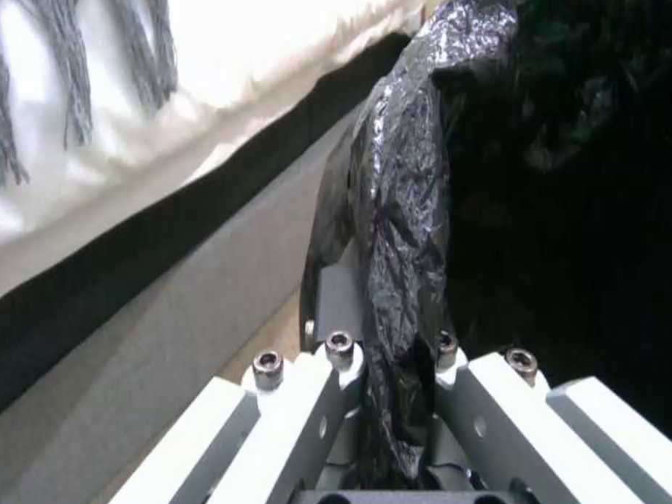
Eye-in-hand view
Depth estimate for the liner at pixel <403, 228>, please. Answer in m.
0.101 m
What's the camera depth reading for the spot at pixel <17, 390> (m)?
0.322 m
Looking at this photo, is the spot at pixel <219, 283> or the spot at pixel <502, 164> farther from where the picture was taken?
The spot at pixel <219, 283>
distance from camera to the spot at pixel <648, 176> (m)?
0.175 m
